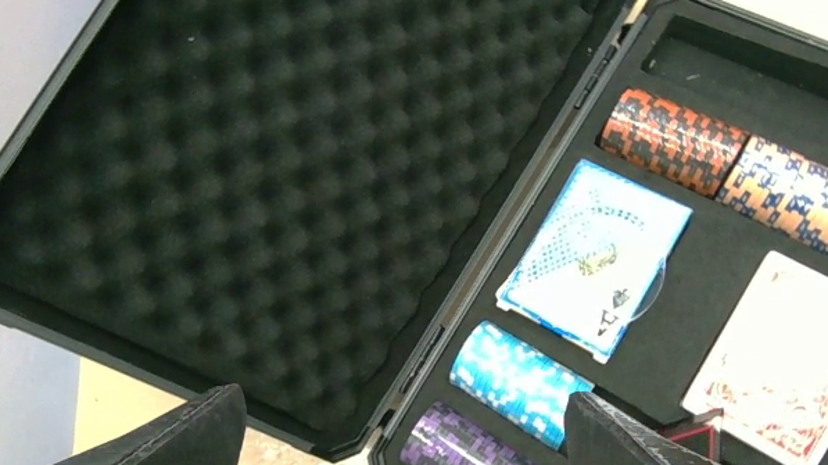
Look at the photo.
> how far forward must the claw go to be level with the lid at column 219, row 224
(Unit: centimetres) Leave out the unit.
13.7
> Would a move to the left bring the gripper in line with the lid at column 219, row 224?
Yes
